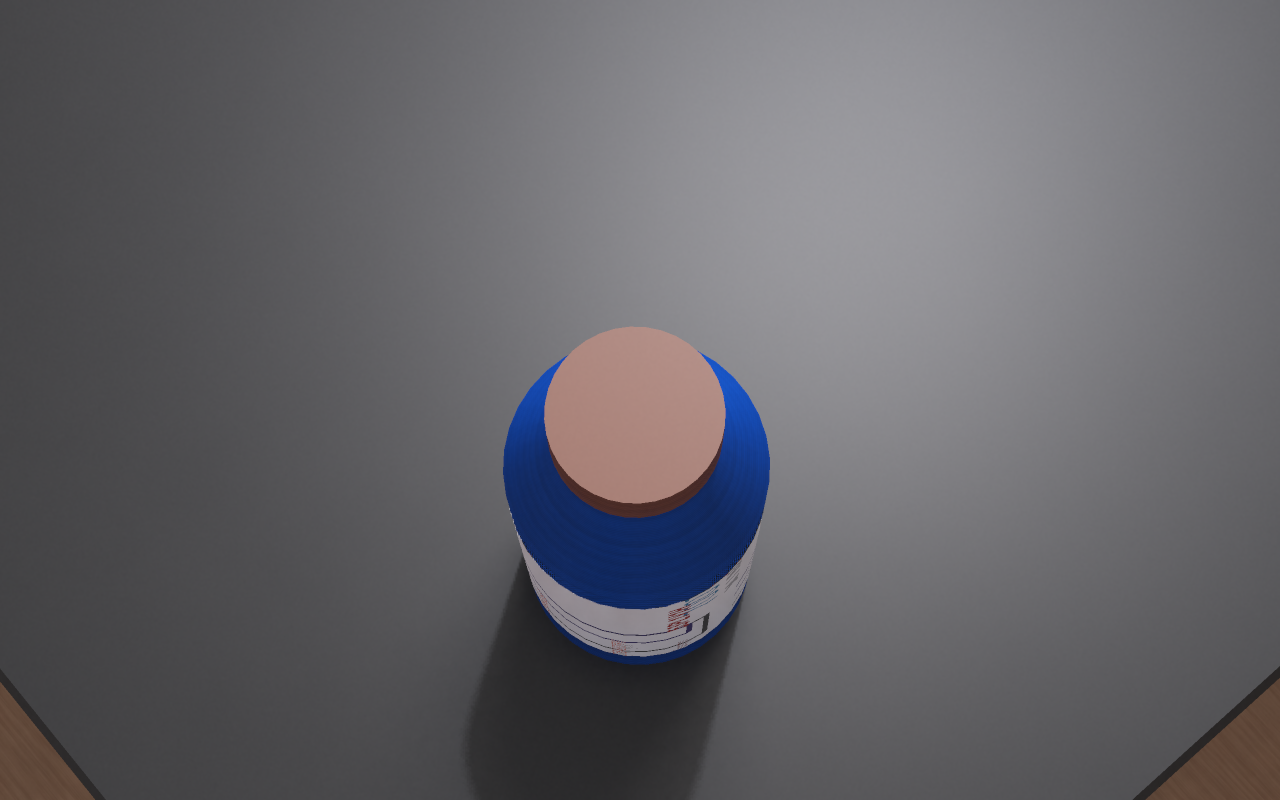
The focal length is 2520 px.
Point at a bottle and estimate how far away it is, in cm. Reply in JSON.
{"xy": [637, 494], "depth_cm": 41.3}
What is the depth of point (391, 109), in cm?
57.4
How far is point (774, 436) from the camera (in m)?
0.556
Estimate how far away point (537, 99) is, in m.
0.575
